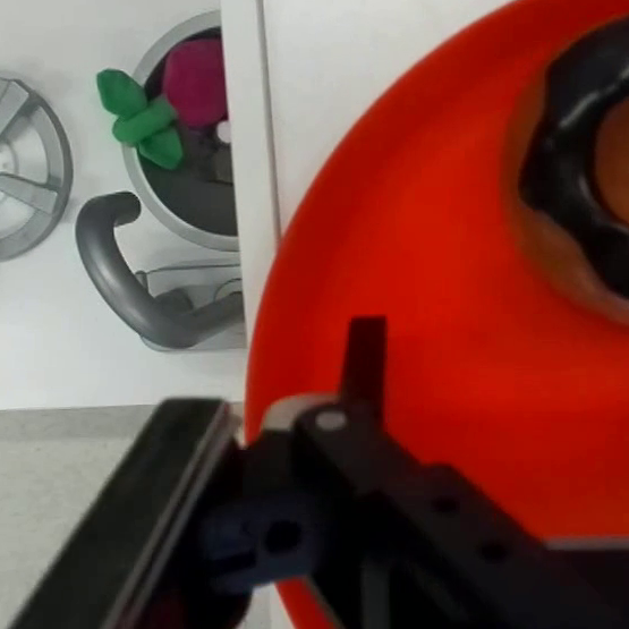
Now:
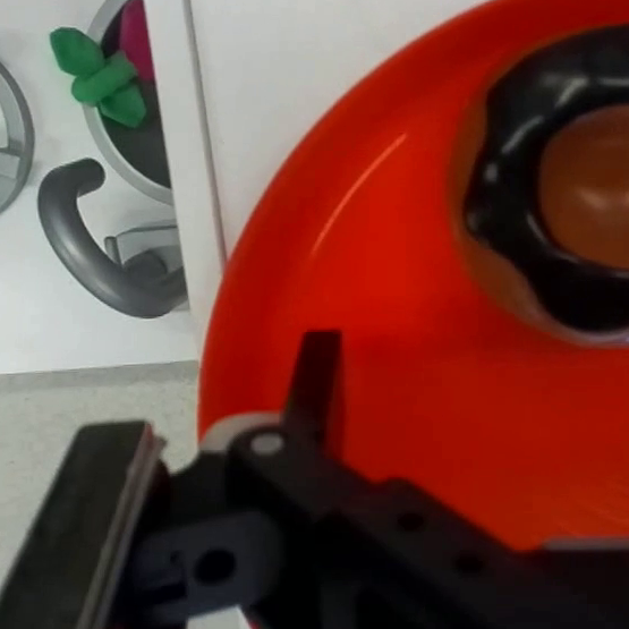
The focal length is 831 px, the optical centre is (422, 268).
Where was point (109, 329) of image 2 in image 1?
[130, 367]
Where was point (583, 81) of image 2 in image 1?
out of view
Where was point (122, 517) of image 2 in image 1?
on the gripper
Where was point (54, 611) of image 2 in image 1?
on the gripper
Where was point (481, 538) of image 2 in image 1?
on the gripper
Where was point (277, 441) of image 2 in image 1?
on the gripper
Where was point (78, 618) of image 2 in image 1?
on the gripper
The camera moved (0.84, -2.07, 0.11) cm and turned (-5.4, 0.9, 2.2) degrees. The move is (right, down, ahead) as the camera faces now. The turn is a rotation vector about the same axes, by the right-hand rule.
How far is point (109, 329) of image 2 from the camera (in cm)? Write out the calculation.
Match in image 1: (130, 367)
Lens distortion: small
Corrected for the turn = (130, 367) rotated by (5.4, -0.9, -2.2) degrees = (120, 300)
Disparity in y = 300 - 329 = -29 px
Pixels from centre = 300 - 268 = 32 px
Depth = (focal length * move down - pixels from centre * move ahead) / disparity = (831 * (-2.07) - 32 * 0.11) / (-29) = (-1720.17 - 3.52) / (-29) = -1723.69 / (-29) = 59.4 cm
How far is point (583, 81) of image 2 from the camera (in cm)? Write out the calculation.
Match in image 1: out of view, so can't triangulate
Estimated depth ≈ 14.0 cm
